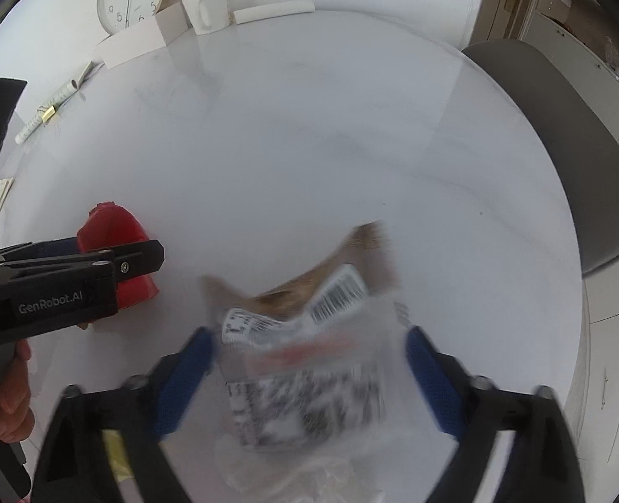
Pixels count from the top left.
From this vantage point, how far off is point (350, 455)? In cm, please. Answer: 10.5 cm.
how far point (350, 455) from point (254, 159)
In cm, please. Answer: 20.0 cm.
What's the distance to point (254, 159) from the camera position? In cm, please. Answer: 17.9 cm.
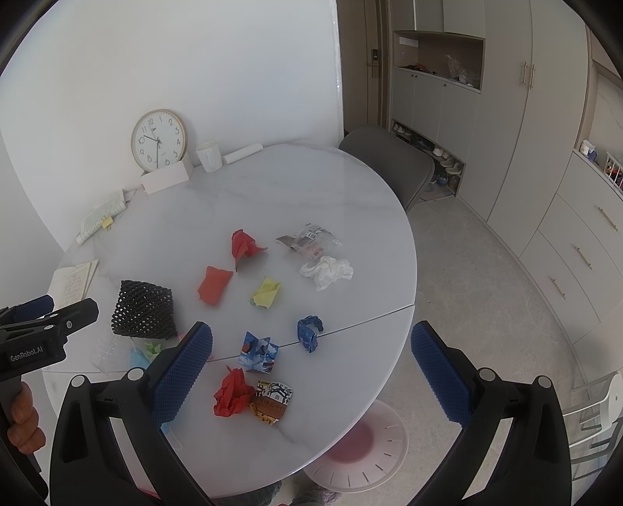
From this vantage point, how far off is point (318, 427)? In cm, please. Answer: 26.7 cm.
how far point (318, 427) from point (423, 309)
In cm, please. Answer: 103.3 cm.
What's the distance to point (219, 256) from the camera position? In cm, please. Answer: 49.2 cm.
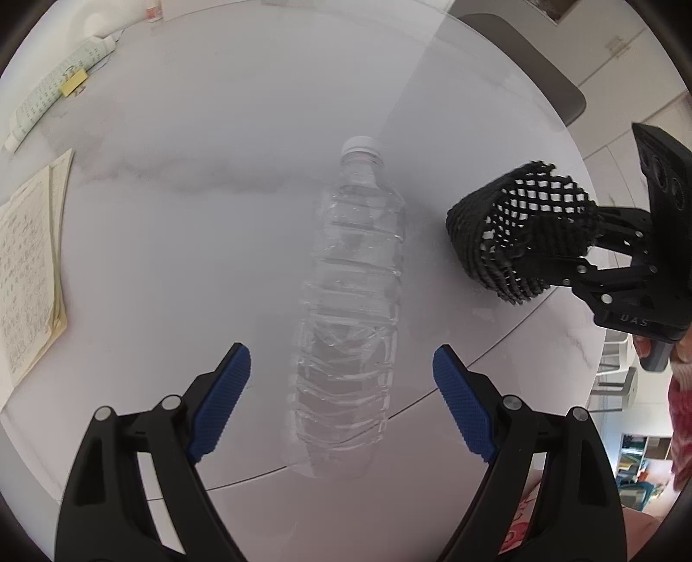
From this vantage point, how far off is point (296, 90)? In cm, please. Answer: 21.7 cm.
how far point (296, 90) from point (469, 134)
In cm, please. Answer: 20.3 cm.
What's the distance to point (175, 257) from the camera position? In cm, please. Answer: 16.7 cm.
